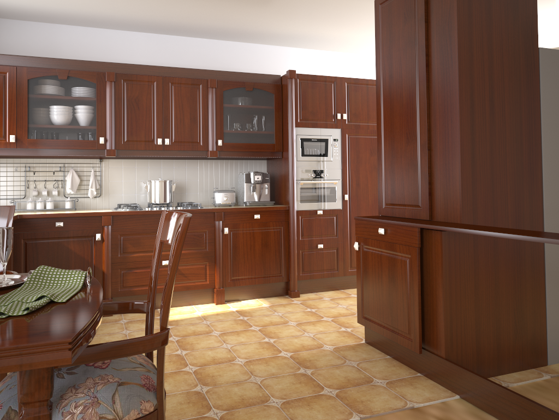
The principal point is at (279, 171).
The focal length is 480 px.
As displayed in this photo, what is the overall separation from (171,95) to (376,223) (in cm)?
220

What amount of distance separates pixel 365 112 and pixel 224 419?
129 inches

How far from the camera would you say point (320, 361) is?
274cm

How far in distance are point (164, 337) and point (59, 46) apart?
3.89m

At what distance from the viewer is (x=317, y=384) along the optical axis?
7.96 feet

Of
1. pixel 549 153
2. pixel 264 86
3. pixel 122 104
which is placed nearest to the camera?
pixel 549 153

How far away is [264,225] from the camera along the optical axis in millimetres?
4288

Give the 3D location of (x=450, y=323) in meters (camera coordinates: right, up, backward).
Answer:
(0.85, -0.76, -2.40)

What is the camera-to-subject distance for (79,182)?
4.28 m

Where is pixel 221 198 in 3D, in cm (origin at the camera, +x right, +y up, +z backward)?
(-53, -24, -439)

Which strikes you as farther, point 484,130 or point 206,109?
point 206,109

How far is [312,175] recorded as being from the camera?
14.7 ft

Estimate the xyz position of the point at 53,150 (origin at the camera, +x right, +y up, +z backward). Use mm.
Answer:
(-1785, 167, -3806)

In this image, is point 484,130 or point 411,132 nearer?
point 484,130

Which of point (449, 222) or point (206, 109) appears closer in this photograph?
point (449, 222)

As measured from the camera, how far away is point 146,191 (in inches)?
165

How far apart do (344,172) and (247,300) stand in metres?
1.49

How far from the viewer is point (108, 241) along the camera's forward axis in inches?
149

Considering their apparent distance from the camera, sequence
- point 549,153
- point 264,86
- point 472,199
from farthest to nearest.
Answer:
point 264,86
point 549,153
point 472,199

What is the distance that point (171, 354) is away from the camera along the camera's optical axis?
9.47 ft

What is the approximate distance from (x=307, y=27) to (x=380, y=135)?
177 centimetres

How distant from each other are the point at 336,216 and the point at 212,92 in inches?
64.1

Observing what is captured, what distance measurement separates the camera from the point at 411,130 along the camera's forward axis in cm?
279
